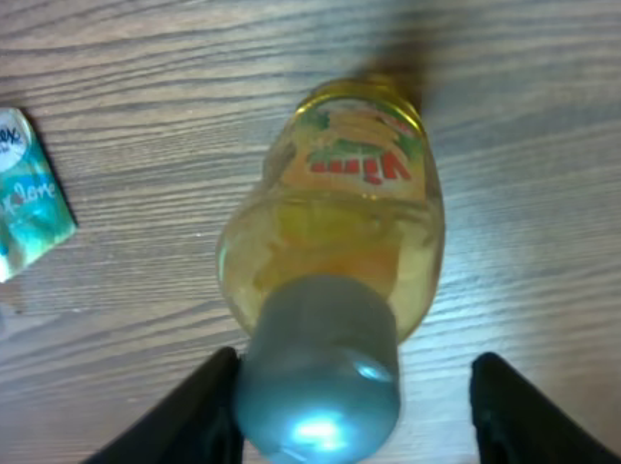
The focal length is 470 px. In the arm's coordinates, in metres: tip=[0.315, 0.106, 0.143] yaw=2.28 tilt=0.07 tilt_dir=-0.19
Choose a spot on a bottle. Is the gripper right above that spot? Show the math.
Bottle: at (336, 228)
Spot straight below the gripper: (370, 374)
Offset right in the image ≈ -0.010 m
Offset up in the image ≈ 0.021 m
Image right, in the arm's axes = (cos(yaw), sin(yaw)) = (cos(2.28), sin(2.28)) = (-0.651, 0.759)
Image up, in the arm's axes = (-sin(yaw), cos(yaw)) = (-0.759, -0.651)
Move = offset right · image right + offset up · image up = -0.010 · (-0.651, 0.759) + 0.021 · (-0.759, -0.651) = (-0.009, -0.021) m
New position = tip + move = (0.315, 0.106) + (-0.009, -0.021) = (0.306, 0.085) m
Length of the move = √((-0.009)² + (-0.021)²) = 0.023 m
Lined up (within 0.02 m)? 0.023 ≥ 0.02, so no
